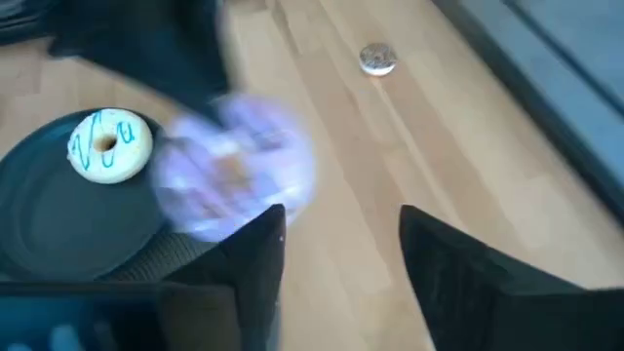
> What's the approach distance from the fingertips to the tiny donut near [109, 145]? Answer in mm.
About 223mm along the axis.
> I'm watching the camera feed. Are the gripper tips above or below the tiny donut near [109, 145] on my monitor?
In the image, the gripper tips are below the tiny donut near [109, 145].
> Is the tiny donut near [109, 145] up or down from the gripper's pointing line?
Move the gripper down.
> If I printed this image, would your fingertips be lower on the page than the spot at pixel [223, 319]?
No.
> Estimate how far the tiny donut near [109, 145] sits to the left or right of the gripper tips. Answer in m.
Should be 0.224m left.
